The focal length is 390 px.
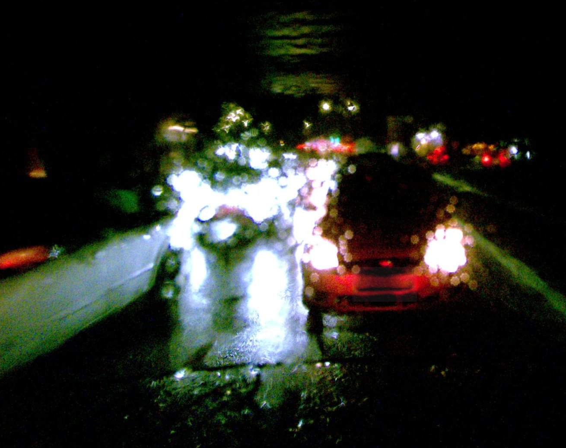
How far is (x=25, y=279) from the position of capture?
3.01 meters

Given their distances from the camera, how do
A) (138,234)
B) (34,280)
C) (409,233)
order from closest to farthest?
(34,280), (409,233), (138,234)

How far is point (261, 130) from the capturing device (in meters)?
77.0

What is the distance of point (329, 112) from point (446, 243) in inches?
3049

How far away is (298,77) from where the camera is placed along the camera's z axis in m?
17.0

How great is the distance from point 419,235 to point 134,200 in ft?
10.1

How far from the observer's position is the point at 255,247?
8.35m

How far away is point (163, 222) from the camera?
5012 mm

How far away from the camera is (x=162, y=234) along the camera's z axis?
487 cm

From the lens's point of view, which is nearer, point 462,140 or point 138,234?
point 138,234

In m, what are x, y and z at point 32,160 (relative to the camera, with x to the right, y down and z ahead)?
(-3.65, -1.02, 6.98)

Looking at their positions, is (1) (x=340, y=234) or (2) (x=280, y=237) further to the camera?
(2) (x=280, y=237)

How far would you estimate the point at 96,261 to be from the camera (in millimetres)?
3821

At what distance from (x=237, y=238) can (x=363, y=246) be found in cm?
531

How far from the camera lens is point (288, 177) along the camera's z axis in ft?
37.9

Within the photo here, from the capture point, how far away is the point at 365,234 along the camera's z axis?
4.04 meters

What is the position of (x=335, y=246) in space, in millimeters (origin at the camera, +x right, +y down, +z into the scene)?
(504, 219, 3883)

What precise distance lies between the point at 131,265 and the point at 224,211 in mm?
4535

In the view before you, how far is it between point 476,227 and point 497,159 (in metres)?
23.5

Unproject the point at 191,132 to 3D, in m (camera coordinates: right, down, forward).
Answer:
(-5.65, -5.79, 26.45)

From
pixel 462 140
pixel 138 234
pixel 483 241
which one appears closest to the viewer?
pixel 138 234

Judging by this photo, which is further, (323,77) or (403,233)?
(323,77)

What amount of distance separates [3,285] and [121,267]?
1.20m
